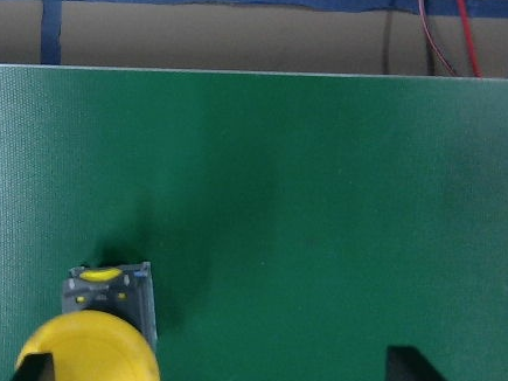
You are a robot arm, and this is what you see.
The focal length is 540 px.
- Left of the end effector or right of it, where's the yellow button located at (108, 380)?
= left
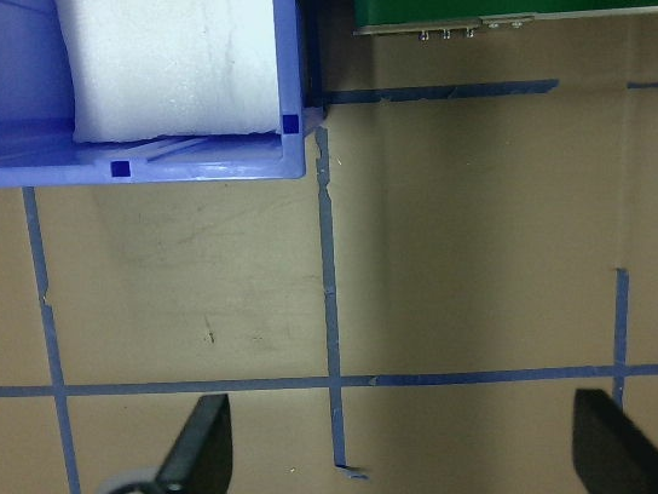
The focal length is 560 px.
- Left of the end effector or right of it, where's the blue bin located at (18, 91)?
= left
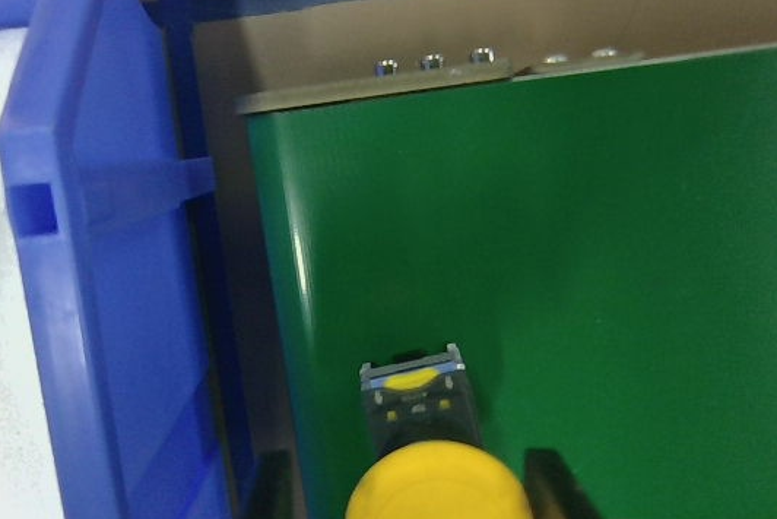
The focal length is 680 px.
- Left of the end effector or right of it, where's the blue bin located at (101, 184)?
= left
